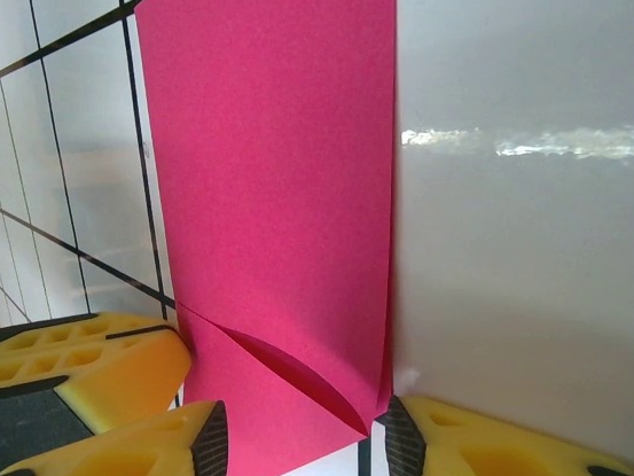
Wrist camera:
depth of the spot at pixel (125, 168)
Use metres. 0.171 metres
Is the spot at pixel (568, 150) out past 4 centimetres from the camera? yes
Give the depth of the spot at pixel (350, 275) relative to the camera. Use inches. 3.8 inches
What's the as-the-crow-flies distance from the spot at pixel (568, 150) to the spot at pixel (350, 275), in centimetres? 4.7 centimetres
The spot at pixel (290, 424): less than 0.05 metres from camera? no
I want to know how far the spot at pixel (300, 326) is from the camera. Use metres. 0.111 metres
